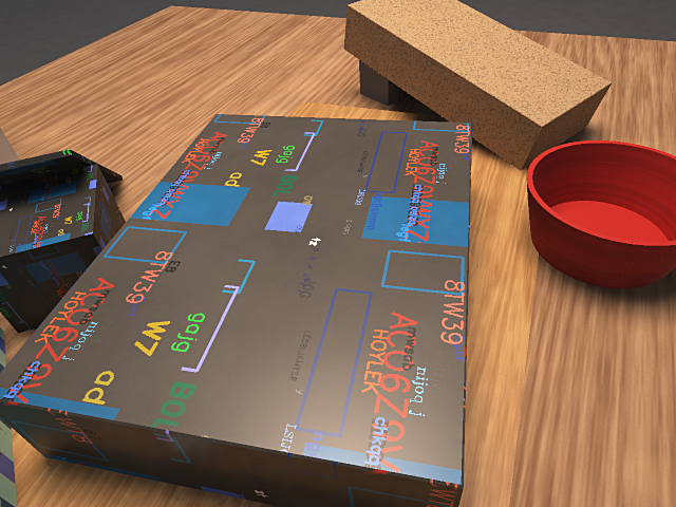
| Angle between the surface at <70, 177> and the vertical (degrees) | 90 |
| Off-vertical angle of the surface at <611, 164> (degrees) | 13 |
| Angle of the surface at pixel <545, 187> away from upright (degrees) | 14 |
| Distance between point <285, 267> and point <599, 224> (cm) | 21.1 |
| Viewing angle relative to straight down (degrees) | 47 |
